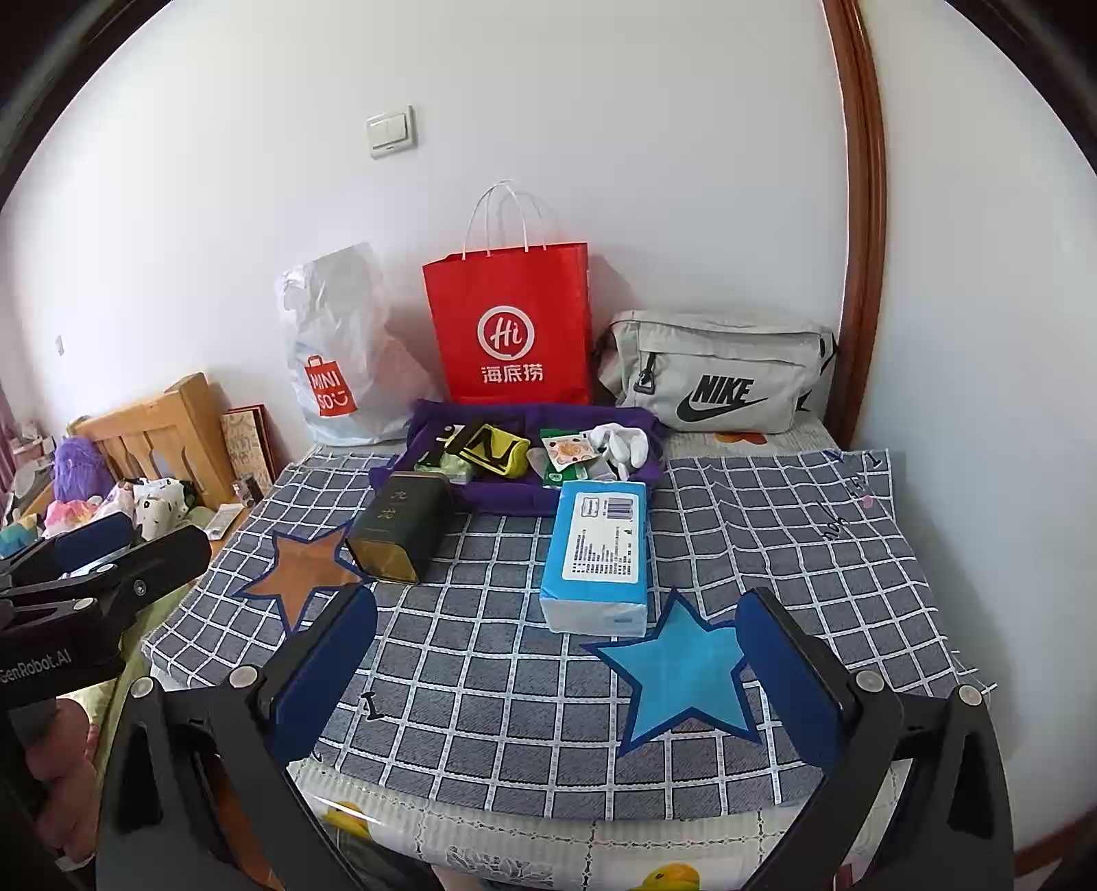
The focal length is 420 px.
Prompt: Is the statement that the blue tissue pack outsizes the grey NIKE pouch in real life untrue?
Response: yes

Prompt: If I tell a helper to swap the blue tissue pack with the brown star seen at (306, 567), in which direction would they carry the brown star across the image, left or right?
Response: right

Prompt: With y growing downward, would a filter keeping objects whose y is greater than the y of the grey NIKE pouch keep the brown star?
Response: yes

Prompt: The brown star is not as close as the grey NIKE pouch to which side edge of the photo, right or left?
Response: right

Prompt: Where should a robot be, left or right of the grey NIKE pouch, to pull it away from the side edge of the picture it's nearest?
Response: left

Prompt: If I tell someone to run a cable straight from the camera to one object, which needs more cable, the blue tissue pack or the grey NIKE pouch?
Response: the grey NIKE pouch

